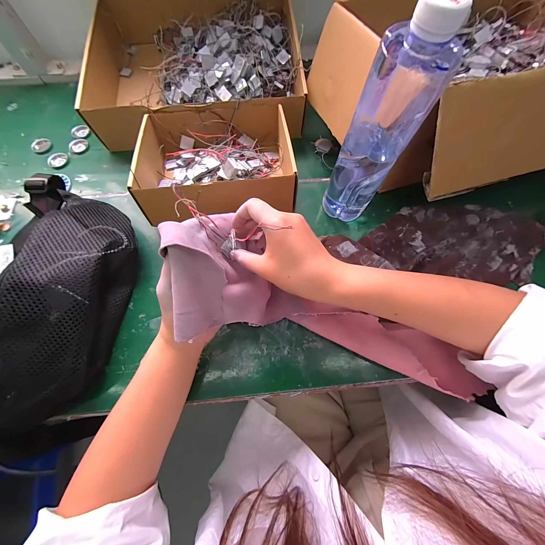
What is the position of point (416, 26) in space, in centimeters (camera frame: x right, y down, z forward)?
(9.9, -16.9, 16.6)

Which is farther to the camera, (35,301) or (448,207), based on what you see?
(448,207)

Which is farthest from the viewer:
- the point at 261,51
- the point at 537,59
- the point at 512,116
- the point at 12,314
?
the point at 261,51

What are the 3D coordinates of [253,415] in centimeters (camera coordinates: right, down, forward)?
(-2.9, 21.8, 36.9)

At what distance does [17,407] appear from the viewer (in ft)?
0.813

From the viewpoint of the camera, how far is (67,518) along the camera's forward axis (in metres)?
0.190

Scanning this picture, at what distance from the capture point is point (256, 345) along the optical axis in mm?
295

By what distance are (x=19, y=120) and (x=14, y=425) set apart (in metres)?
0.548

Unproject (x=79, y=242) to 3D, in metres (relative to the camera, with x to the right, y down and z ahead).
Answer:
(-0.223, -0.035, 0.279)

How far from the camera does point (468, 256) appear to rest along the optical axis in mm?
337

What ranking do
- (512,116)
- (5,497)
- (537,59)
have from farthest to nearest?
(5,497) → (537,59) → (512,116)

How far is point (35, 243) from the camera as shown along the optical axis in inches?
10.29

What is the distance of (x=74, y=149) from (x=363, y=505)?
2.303 ft

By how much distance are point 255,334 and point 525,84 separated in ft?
1.287

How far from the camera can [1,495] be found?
0.913m

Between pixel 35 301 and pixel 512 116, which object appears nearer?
pixel 35 301

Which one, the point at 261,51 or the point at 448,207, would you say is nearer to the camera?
the point at 448,207

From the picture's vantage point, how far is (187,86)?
428mm

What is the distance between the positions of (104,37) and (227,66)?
25.0cm

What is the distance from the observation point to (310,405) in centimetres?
40.4

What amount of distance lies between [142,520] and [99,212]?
0.338 m

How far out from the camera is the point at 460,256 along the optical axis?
0.334 metres

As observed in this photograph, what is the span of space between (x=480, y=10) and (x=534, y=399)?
54.0cm
